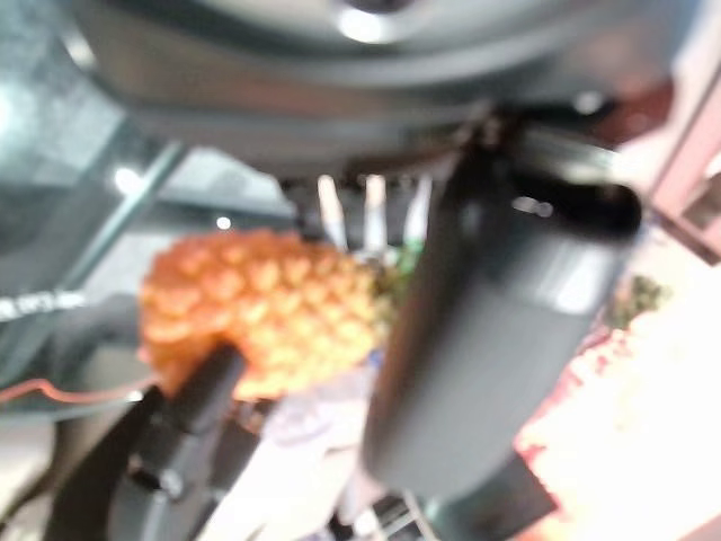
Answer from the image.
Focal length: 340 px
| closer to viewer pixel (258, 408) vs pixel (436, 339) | pixel (436, 339) |
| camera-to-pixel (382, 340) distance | 23.0 cm |
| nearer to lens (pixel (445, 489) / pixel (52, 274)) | pixel (445, 489) |
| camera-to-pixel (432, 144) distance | 6.2 cm |
